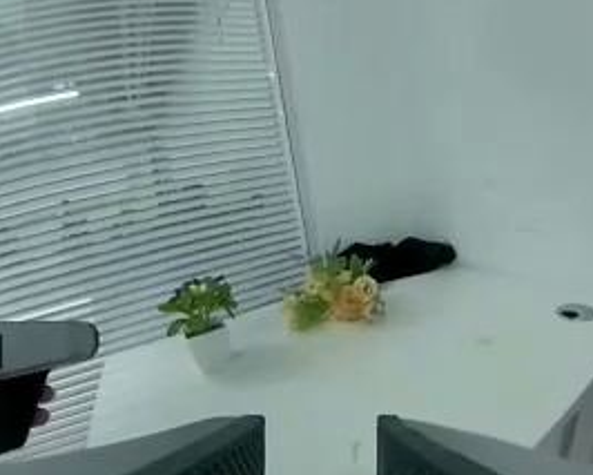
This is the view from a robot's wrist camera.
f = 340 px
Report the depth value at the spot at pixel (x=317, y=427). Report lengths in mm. 343 mm.
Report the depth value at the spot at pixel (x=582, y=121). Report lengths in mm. 443 mm.
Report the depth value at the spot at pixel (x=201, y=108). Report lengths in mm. 724 mm.
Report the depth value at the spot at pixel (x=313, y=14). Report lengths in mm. 761 mm.
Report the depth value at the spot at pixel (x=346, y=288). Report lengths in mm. 565 mm.
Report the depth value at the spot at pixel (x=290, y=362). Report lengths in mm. 495 mm.
